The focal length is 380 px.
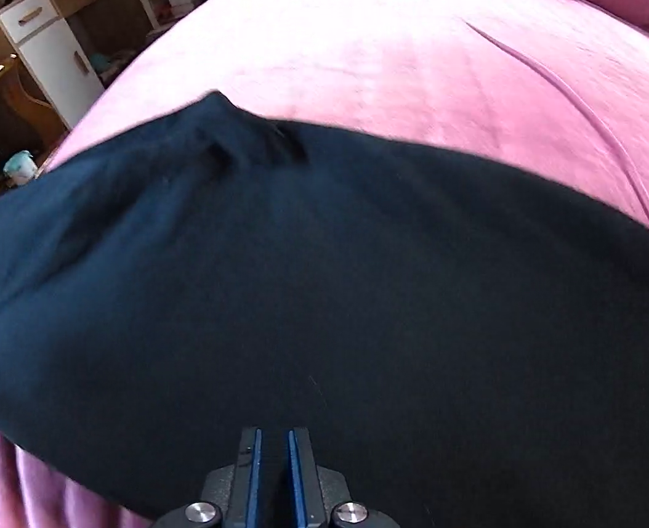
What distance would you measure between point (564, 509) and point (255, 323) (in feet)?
0.461

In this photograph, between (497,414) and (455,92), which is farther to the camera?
(455,92)

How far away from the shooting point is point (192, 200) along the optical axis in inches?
7.62

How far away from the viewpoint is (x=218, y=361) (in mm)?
141

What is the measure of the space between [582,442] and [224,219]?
0.186 m

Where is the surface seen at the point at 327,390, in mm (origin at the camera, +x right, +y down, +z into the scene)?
(2, 45, 131)

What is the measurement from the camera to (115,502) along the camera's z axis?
110 millimetres

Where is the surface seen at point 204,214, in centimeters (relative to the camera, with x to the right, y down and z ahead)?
(-6.0, -2.7, 18.8)

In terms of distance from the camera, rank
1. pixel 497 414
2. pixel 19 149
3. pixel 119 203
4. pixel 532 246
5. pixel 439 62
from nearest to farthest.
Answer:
pixel 497 414 → pixel 532 246 → pixel 119 203 → pixel 439 62 → pixel 19 149

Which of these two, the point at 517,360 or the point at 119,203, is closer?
the point at 517,360

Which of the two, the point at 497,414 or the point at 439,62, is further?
the point at 439,62

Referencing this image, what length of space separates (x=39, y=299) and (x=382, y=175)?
20.0 centimetres

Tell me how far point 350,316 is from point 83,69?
5.382 ft

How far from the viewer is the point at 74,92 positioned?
1.154 meters

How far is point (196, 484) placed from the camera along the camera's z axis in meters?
0.113

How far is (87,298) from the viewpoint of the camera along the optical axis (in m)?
0.166

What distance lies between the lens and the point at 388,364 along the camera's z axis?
0.133 meters

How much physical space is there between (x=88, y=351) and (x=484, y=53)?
1.204 ft

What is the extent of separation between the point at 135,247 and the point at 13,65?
4.293ft

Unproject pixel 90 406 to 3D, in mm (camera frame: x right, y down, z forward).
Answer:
(-100, 58, 132)

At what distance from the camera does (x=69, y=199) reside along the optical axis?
7.97 inches

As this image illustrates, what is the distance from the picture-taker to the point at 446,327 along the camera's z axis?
0.458 feet

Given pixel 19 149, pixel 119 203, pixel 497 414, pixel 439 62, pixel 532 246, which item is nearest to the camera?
pixel 497 414
